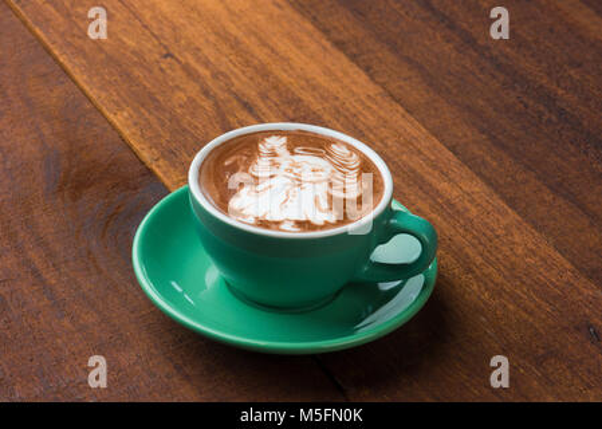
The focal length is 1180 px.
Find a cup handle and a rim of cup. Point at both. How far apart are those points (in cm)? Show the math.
Cup handle: pixel (404, 268), depth ≈ 57.4 cm
Rim of cup: pixel (290, 128), depth ≈ 59.8 cm
Difference in the image plane ≈ 9.0 cm
Depth difference = 59.8 − 57.4 = 2.4 cm
Distance = √(difference in the image plane² + depth difference²) = √(9.0² + 2.4²) = 9.3 cm
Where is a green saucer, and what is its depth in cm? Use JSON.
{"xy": [251, 323], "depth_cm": 56.7}
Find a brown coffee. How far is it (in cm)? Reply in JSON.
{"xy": [291, 181], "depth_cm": 56.9}
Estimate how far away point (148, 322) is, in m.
0.567
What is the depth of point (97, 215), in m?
0.620
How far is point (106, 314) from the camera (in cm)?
56.8
